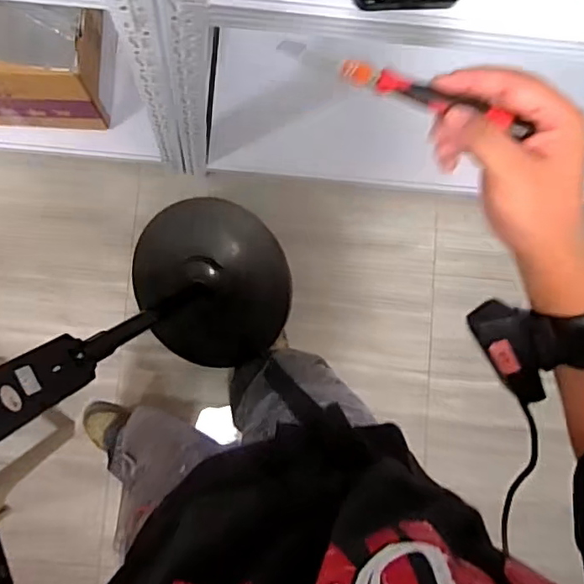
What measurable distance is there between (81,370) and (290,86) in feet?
2.649

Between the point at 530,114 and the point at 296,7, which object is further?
the point at 296,7

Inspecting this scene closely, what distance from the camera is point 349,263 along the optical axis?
1.487 meters

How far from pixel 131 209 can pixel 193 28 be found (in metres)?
0.831

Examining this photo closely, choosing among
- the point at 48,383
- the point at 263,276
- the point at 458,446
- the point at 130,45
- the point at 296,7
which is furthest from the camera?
the point at 458,446

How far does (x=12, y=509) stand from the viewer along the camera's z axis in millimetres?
1311

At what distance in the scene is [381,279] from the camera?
148.4cm

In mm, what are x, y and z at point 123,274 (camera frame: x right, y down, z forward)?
(-438, -50, 1369)

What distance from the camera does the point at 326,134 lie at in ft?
4.330

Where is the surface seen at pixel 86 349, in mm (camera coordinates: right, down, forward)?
(-332, 88, 862)

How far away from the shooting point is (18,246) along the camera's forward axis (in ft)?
4.484

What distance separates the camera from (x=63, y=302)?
1.377 m

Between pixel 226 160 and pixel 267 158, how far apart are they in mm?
102

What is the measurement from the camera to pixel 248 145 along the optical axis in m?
1.320

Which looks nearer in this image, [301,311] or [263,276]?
[263,276]

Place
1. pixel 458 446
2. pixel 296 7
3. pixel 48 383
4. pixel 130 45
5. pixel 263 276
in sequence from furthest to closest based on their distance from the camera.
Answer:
pixel 458 446, pixel 263 276, pixel 48 383, pixel 130 45, pixel 296 7

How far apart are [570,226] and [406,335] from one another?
1.141 metres

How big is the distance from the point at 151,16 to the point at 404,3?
270 mm

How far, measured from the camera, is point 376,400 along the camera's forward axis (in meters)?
1.522

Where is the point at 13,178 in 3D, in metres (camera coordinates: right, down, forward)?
(-0.731, -0.298, 1.335)

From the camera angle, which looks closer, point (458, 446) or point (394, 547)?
point (394, 547)

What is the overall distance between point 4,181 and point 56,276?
0.286 m

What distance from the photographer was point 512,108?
345 mm
